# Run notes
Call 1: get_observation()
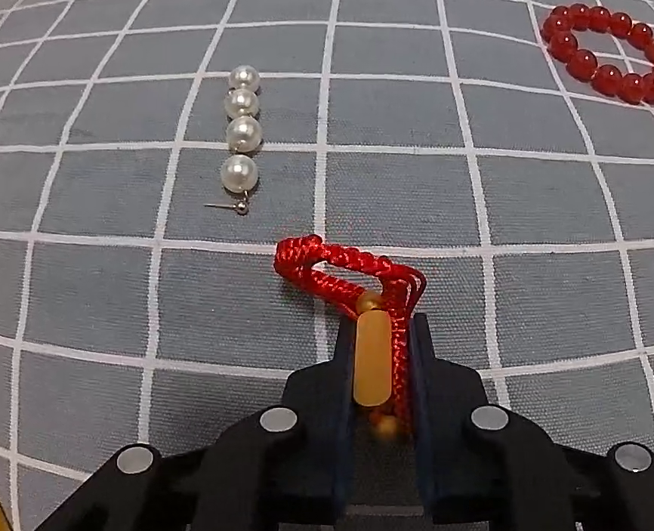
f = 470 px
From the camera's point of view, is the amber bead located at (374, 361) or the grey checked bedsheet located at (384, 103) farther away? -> grey checked bedsheet
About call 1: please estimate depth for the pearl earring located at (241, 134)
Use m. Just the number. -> 0.147
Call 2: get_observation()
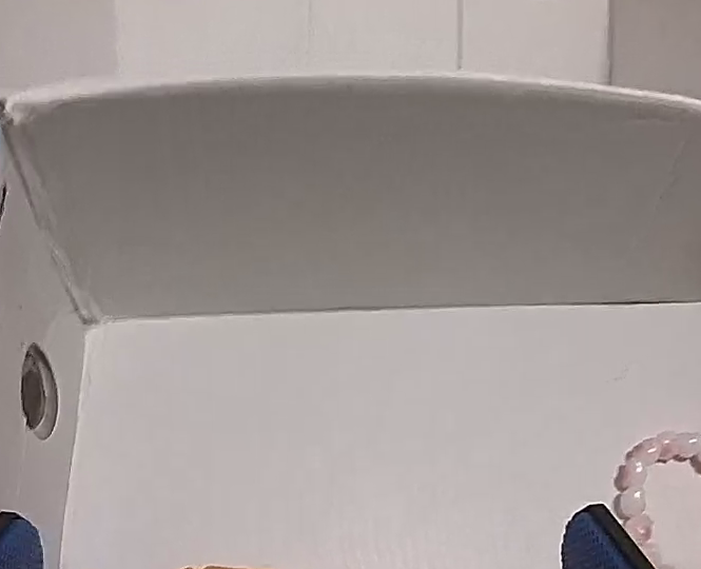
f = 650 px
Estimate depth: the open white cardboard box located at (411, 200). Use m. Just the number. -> 0.238
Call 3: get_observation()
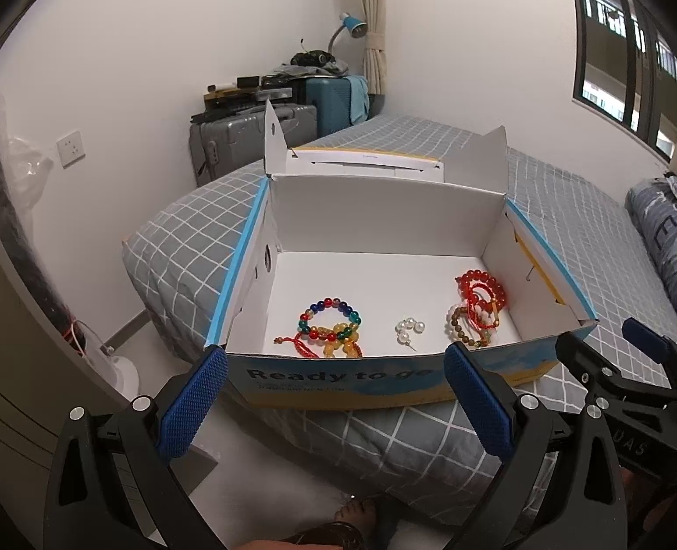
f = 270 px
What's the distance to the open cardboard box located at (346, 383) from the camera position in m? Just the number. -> 0.176
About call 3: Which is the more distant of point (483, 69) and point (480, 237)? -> point (483, 69)
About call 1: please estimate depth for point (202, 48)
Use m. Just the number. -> 0.178
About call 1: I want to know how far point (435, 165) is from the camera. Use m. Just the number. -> 0.148
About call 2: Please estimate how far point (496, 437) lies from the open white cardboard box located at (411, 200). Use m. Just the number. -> 0.101
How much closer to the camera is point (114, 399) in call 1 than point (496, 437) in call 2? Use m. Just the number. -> 0.135
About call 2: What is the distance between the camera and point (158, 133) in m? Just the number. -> 0.199
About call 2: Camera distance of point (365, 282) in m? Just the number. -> 0.272
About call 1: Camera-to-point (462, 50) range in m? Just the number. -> 0.176
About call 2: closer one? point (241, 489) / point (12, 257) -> point (12, 257)
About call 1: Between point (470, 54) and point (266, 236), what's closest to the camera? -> point (266, 236)
